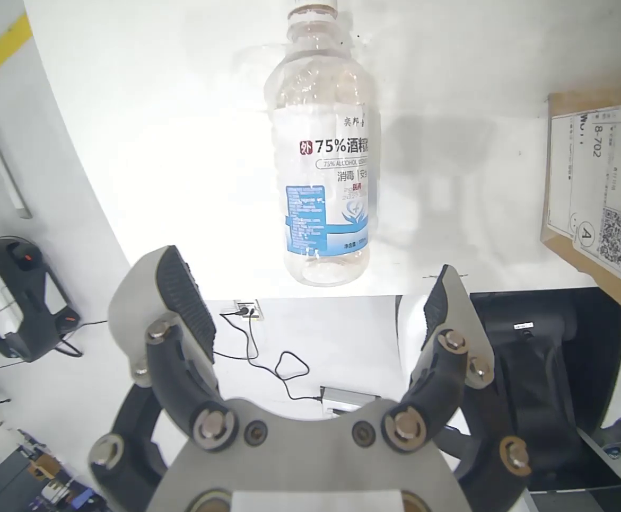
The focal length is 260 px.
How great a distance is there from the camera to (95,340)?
5.049ft

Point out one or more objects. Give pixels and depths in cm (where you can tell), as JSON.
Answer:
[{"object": "bottle", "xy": [322, 158], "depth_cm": 14.6}, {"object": "white shipping label", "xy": [609, 194]}]

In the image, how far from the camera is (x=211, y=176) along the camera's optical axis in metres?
0.233

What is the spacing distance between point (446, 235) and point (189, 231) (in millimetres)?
248

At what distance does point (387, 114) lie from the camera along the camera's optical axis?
0.178 meters

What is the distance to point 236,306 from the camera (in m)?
1.096

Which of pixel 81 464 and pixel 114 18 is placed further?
pixel 81 464

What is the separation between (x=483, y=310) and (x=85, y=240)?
165.9 cm

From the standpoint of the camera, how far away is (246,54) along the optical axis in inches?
7.21

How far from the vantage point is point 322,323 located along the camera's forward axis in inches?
40.54

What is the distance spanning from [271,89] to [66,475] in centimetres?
586.2

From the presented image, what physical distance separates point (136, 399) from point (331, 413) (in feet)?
4.292

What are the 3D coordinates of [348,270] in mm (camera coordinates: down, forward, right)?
(10, 179, 27)

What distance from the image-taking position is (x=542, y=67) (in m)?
0.143

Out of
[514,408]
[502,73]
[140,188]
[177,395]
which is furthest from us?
[514,408]

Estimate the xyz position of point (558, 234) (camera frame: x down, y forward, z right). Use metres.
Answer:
(-0.015, 0.162, 0.170)

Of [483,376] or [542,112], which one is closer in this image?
[483,376]

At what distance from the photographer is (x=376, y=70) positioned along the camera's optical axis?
16.8 cm
